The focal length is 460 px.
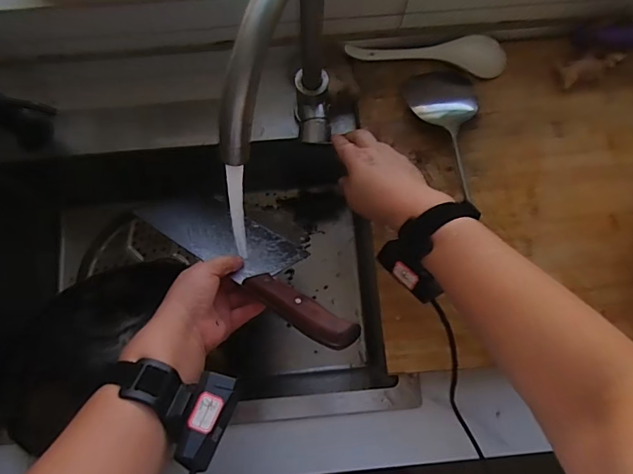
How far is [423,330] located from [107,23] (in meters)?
0.568

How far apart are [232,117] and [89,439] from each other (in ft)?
0.793

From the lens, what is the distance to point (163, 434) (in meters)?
0.354

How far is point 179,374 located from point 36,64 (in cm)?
47.1

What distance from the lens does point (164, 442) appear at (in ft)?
1.168

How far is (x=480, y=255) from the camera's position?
0.370 m

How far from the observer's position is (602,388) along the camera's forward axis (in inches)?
11.34

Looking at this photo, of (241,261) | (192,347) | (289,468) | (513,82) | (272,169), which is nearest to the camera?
(192,347)

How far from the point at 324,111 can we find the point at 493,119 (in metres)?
0.225

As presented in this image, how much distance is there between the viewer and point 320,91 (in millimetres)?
553

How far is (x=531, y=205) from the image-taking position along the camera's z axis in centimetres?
58.2

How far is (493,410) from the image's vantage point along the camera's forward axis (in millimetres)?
554

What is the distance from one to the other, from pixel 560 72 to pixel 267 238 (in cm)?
45.0

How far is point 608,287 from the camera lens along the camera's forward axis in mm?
565

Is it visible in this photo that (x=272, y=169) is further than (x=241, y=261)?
Yes

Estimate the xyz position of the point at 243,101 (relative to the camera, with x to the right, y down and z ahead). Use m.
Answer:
(-0.050, -0.094, 0.312)

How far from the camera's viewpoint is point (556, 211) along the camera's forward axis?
22.97 inches

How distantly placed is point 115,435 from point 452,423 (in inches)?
15.34

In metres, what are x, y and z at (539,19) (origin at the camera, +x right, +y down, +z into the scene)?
(0.312, -0.305, 0.630)

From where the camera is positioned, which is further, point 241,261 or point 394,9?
point 394,9

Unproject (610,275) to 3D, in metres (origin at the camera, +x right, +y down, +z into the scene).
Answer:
(0.364, 0.047, 0.566)

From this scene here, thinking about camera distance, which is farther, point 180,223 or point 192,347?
point 180,223

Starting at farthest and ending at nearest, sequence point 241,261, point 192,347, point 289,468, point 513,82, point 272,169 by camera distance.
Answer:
point 272,169 > point 513,82 > point 289,468 > point 241,261 > point 192,347
